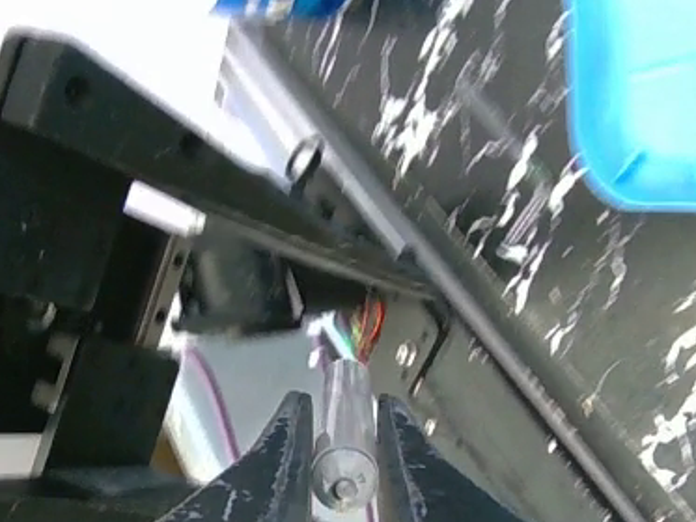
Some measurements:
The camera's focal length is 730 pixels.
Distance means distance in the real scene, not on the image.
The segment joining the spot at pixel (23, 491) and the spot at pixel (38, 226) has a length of 2.6 in.
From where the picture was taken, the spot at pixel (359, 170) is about 22.0 in away.
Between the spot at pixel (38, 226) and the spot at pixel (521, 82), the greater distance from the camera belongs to the spot at pixel (521, 82).
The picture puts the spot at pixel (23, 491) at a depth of 7.0 in.
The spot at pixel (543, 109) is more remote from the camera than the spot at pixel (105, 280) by 6.8 in.
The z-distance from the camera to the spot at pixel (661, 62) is 13.1 in.
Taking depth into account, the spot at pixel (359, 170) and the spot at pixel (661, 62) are 10.4 in apart.
